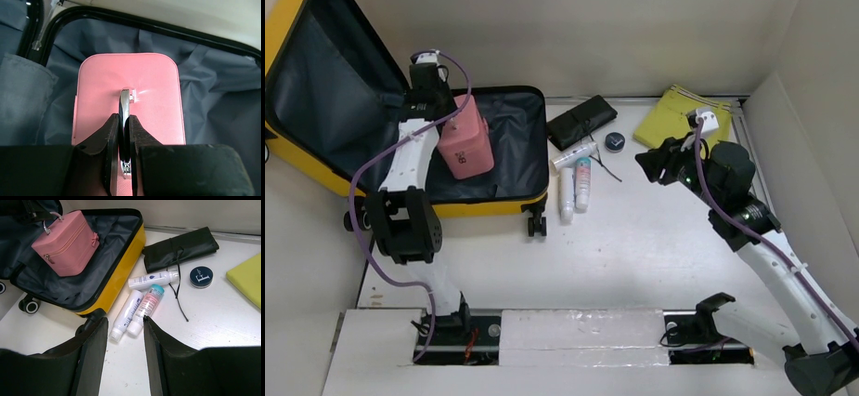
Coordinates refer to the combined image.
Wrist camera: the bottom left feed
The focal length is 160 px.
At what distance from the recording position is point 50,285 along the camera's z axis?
0.64 meters

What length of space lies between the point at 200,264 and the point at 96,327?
1.600ft

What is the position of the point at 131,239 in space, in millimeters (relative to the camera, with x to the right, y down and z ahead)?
(2, -185, 503)

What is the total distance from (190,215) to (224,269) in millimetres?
244

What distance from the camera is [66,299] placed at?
0.56m

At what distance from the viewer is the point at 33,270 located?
2.109ft

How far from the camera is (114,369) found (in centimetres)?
44.2

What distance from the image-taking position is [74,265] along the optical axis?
0.54m

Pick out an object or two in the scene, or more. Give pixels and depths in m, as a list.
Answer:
- luggage [120, 273]: 0.506 m
- white plastic bottles [151, 279]: 0.498 m

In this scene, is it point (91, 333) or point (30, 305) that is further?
point (30, 305)

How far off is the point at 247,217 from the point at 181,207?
0.21 meters

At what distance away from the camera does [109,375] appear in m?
0.44

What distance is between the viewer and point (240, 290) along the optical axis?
426 mm

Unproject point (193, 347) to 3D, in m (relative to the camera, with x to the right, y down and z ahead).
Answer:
(0.159, 0.123, 0.406)

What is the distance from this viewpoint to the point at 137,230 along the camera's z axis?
51.8cm

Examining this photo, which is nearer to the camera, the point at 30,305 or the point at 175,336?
the point at 175,336

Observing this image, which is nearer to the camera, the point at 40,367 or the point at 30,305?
the point at 40,367

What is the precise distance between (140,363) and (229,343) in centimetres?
22.6
